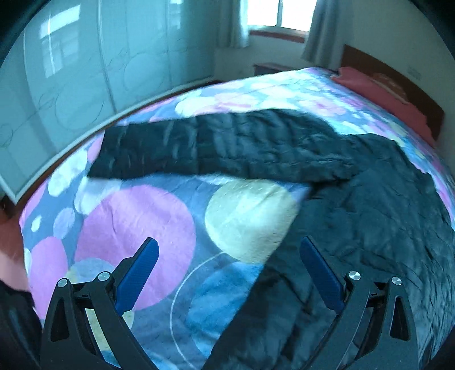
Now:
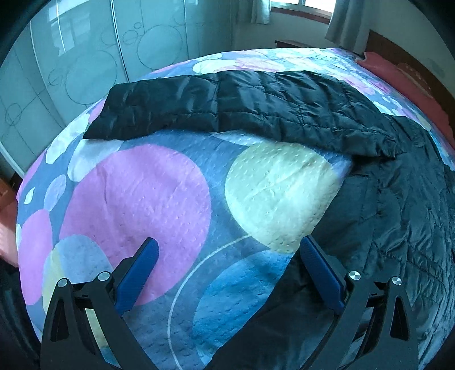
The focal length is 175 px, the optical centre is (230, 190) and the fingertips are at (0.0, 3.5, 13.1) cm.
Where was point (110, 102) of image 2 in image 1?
[106, 144]
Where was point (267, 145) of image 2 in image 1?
[237, 182]
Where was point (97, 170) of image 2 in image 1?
[103, 206]
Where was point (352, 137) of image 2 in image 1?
[308, 167]
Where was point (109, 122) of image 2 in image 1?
[108, 163]
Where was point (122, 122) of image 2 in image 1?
[121, 165]
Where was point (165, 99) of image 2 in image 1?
[154, 145]
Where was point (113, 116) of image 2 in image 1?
[111, 158]
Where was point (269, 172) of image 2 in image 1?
[238, 204]
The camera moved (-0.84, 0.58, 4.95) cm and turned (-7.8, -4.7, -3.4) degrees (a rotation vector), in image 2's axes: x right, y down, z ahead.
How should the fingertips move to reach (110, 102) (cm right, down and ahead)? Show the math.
Match in image 1: (106, 144)
Lens distortion: too large to triangulate
Estimated depth ≈ 18.1 cm
Right of the camera ≈ -17.1 cm
Down from the camera ≈ -12.7 cm
From the fingertips = (right, down, depth) − fingertips = (-17.1, -12.7, 18.1) − (0.0, 3.5, 13.1) = (-17.1, -16.2, 5.0) cm
Would closing now pinch that exact spot? no
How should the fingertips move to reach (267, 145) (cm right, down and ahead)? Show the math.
Match in image 1: (237, 182)
Lens distortion: too large to triangulate
Estimated depth ≈ 15.9 cm
Right of the camera ≈ 3.5 cm
Down from the camera ≈ -4.4 cm
From the fingertips = (right, down, depth) − fingertips = (3.5, -4.4, 15.9) − (0.0, 3.5, 13.1) = (3.5, -7.9, 2.8) cm
Would closing now pinch that exact spot? no
